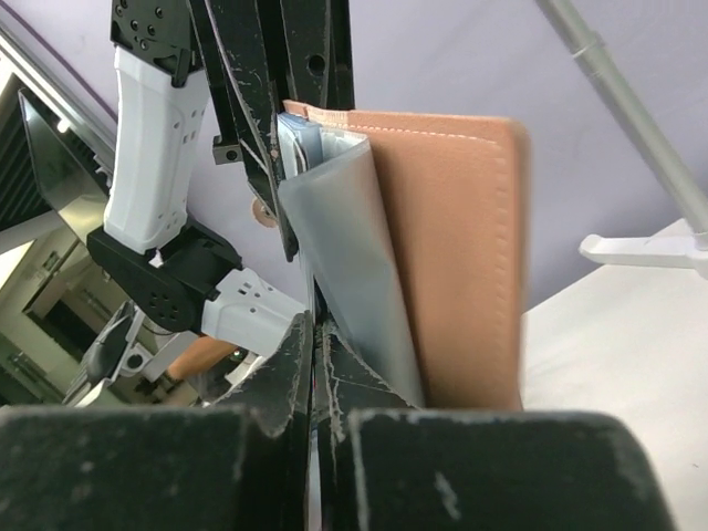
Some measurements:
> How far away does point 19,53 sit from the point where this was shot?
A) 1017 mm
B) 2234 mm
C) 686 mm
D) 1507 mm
C)
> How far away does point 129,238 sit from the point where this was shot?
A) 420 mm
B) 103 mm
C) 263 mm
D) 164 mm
A)
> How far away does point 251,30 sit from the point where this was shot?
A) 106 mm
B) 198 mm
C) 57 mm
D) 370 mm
B)
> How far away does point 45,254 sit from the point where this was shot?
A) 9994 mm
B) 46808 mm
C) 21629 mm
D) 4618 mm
D)
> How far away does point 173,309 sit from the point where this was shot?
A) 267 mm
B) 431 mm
B)
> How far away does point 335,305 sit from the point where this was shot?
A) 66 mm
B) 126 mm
B)
